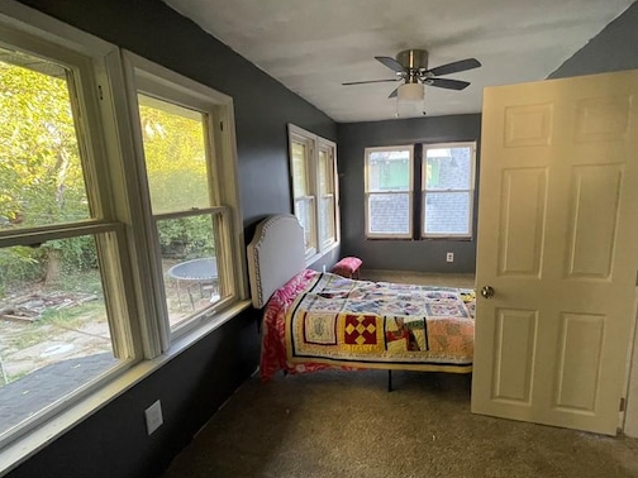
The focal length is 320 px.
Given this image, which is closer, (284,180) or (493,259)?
(493,259)

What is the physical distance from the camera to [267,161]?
9.27ft

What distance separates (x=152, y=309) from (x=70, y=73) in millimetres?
1075

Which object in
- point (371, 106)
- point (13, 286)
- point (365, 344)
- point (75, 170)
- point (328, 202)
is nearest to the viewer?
point (13, 286)

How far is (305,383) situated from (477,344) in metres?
1.27

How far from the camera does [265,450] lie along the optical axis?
5.90 feet

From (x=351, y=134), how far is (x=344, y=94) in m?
1.57

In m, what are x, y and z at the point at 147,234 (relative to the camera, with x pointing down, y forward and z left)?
(-0.02, 1.64, 0.83)

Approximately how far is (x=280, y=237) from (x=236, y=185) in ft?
2.07

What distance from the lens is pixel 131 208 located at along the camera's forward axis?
156 cm

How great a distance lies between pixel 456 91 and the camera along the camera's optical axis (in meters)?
3.34

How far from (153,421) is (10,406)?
0.60 metres

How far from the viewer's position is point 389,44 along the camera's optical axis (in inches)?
85.7

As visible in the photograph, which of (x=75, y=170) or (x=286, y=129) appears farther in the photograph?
(x=286, y=129)

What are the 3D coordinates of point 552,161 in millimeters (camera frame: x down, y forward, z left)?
(-400, 1584, -1205)

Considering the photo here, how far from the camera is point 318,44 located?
7.24 ft

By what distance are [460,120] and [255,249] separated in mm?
3632

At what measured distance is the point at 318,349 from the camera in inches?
90.4

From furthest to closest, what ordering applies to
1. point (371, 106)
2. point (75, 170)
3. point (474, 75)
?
point (371, 106), point (474, 75), point (75, 170)

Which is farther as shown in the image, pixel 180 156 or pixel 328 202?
pixel 328 202

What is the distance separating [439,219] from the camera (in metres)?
4.82

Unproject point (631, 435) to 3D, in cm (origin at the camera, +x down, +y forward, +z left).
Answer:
(111, 166, -176)

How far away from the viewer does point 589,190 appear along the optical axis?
1.55 m
